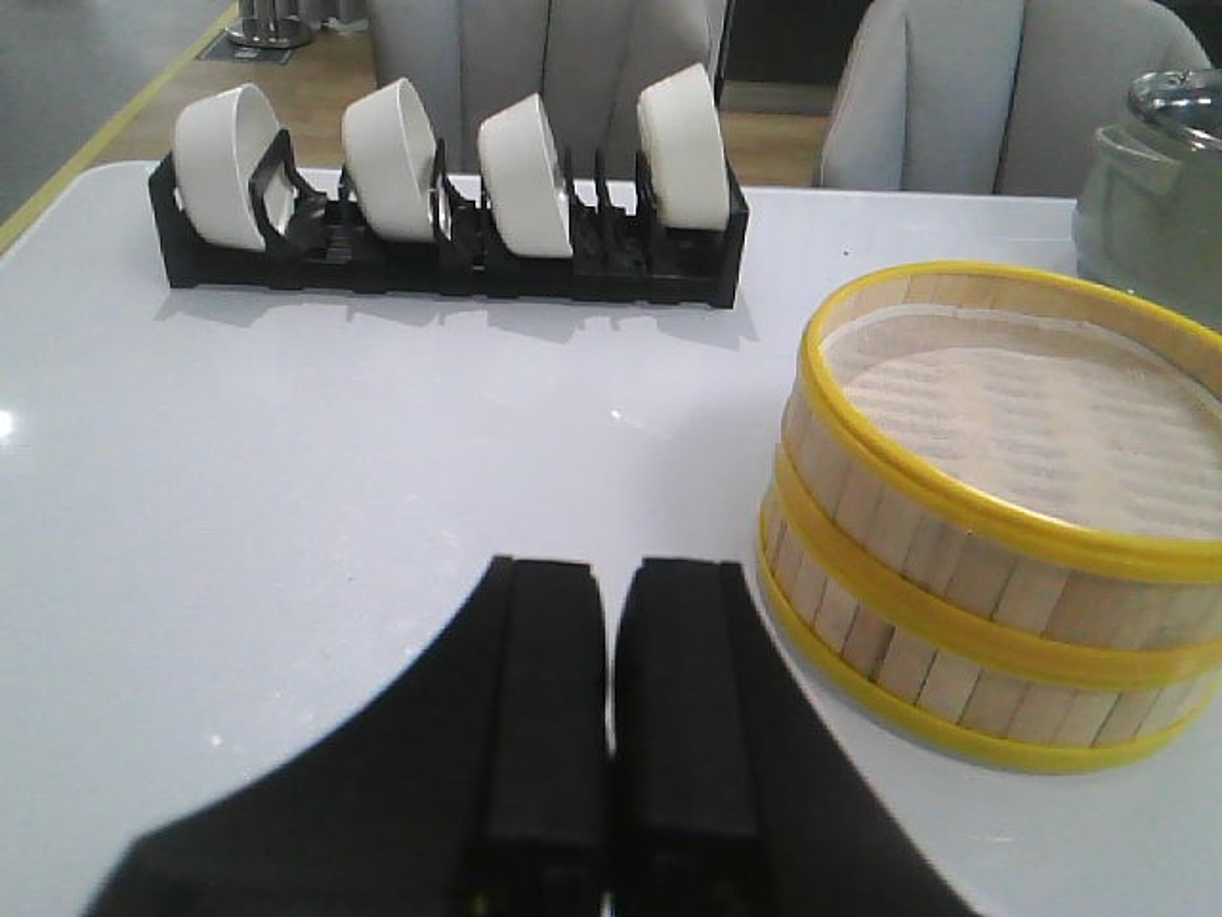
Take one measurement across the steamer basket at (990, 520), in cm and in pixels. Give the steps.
Real size: about 24.6 cm
Opposite edges: (990, 266), (990, 759)
Size in the image = 759 - 266 = 493 px
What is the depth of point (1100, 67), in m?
1.028
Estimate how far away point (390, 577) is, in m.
0.455
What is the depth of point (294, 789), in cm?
7.1
